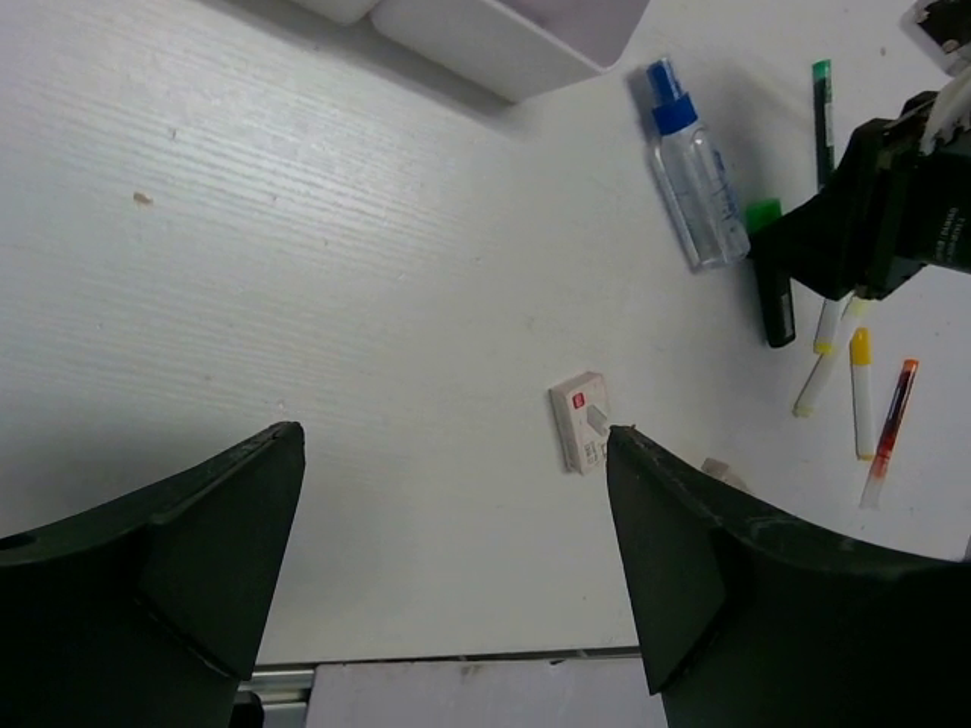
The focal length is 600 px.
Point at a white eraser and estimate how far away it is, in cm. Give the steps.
Position in the image: (577, 420)
Opposite edges: (574, 377), (597, 471)
Apparent size = √((597 - 574)² + (471 - 377)²) = 97 px
Actual size ≈ 6.0 cm
Depth = focal length · actual size / apparent size = 600 · 6.0 / 97 = 37.1 cm
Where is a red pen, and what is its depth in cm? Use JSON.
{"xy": [891, 414], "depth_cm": 53.9}
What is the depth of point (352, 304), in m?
0.292
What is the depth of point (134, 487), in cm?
25.9
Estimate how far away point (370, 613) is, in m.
0.323
